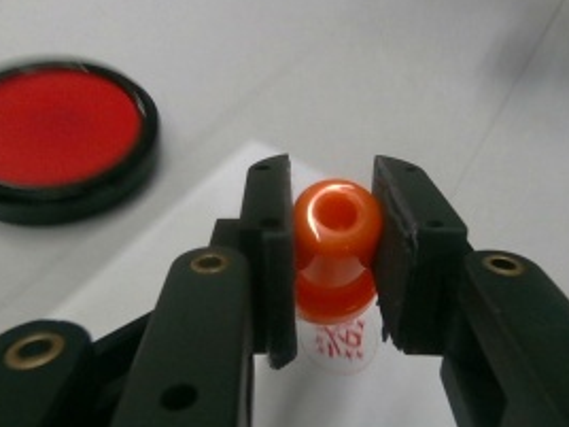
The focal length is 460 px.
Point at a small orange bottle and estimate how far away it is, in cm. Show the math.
Location: (334, 209)
Edges: (337, 179), (337, 321)
Span in pixels = 321 - 179 = 142 px
Actual span ~ 3.1 cm
Distance from the camera = focal length * actual span / span in pixels = 460 * 3.1 / 142 = 10.0 cm
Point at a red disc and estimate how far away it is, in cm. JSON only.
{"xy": [47, 126], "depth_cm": 15.2}
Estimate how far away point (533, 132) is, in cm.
21.4
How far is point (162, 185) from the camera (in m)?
0.160
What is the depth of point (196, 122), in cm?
18.1
